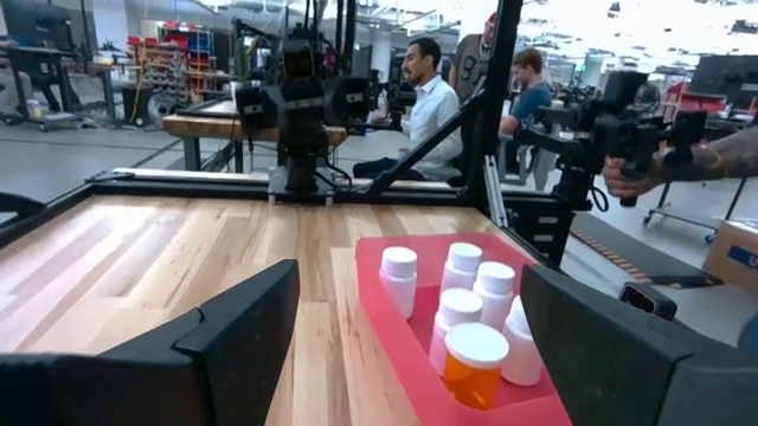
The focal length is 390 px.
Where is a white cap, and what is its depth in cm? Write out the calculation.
Position in the image: (475, 342)
Edges: (449, 331), (503, 358)
Apparent size = sqrt((503 - 449)^2 + (358 - 331)^2) = 60 px
Actual size: about 4.3 cm
Distance = focal length * actual size / apparent size = 390 * 4.3 / 60 = 27.9 cm
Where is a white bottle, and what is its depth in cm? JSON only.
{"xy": [458, 311], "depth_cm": 32.3}
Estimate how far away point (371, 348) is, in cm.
37.1
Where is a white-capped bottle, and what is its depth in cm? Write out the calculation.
Position in the image: (398, 256)
Edges: (381, 282), (416, 282)
Apparent size = 416 - 381 = 35 px
Actual size: about 3.6 cm
Distance = focal length * actual size / apparent size = 390 * 3.6 / 35 = 40.1 cm
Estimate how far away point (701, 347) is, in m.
0.062
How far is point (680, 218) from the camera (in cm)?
369.4
